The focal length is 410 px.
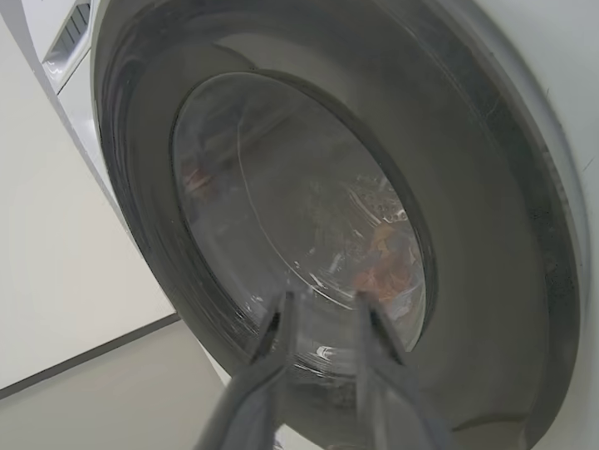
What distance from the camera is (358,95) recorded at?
8.68 inches

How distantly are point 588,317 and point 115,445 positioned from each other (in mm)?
1096

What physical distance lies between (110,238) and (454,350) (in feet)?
5.204

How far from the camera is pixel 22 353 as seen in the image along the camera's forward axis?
1.545m

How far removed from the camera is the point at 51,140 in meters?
1.490

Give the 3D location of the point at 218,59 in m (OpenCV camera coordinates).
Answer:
(-0.059, -0.120, 0.300)

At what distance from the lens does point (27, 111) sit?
4.750 ft

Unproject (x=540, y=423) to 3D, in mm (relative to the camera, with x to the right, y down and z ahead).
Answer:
(145, 120, 235)

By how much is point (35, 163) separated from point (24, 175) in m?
0.057

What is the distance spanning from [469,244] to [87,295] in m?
1.692

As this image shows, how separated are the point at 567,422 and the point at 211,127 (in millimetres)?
375

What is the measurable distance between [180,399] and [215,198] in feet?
2.620

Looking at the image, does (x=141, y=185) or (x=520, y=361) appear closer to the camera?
(x=520, y=361)

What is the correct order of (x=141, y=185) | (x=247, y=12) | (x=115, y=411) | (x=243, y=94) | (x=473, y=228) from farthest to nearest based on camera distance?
(x=115, y=411) > (x=141, y=185) > (x=243, y=94) > (x=247, y=12) > (x=473, y=228)

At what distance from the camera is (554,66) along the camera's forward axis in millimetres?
181

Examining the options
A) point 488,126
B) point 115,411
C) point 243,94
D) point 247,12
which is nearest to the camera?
point 488,126

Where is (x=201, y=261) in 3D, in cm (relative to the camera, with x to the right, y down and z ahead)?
(-11.7, 4.4, 48.8)

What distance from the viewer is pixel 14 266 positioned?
1.510m

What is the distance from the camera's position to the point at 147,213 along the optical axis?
1.562 feet

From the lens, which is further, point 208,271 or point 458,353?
point 208,271

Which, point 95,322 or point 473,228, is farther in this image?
point 95,322

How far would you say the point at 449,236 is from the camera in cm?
21.9

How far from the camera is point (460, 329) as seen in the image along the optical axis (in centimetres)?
24.4
